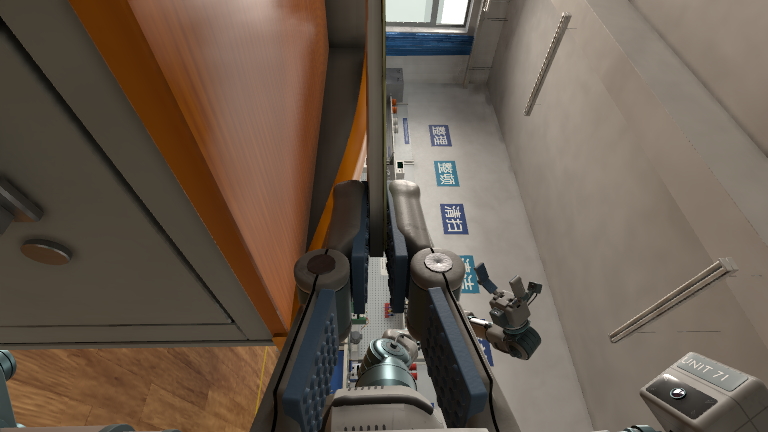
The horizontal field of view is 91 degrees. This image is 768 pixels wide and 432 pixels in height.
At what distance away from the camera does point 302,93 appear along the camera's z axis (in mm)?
409

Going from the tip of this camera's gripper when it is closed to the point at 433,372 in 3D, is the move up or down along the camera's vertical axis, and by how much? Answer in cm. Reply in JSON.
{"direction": "down", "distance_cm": 3.6}

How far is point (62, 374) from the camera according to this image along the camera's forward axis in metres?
1.318

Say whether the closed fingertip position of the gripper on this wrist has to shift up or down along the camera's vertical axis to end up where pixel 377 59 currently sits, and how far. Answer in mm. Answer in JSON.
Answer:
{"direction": "up", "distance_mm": 57}

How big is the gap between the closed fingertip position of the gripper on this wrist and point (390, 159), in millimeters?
7077

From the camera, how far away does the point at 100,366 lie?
1504 millimetres

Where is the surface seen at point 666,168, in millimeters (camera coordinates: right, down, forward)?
(2148, -361, 2869)

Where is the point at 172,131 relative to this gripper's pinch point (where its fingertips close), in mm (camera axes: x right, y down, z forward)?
(-83, -39, 16)

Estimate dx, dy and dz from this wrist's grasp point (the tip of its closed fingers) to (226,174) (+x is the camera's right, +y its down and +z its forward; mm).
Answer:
(-77, -26, 55)

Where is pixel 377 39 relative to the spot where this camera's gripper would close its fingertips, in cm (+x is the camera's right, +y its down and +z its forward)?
(0.0, -6.4, -1.0)

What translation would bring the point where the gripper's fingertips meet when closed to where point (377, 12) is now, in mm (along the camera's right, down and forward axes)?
(0, -73, -10)

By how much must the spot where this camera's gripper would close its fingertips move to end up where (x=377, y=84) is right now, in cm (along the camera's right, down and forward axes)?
(0.0, -4.9, -0.9)

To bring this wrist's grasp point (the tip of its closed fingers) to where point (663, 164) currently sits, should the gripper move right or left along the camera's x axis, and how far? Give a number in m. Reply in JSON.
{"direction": "right", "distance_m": 2.150}

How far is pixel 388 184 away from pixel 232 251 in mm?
132

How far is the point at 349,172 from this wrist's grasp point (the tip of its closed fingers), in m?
0.330

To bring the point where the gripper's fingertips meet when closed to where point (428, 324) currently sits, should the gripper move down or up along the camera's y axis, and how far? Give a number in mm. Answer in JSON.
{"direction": "down", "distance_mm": 23}

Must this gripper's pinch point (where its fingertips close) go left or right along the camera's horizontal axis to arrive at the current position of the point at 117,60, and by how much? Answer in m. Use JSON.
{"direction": "left", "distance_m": 0.087}

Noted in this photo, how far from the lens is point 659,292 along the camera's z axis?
11.654 feet

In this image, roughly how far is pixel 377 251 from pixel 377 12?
8.0 centimetres
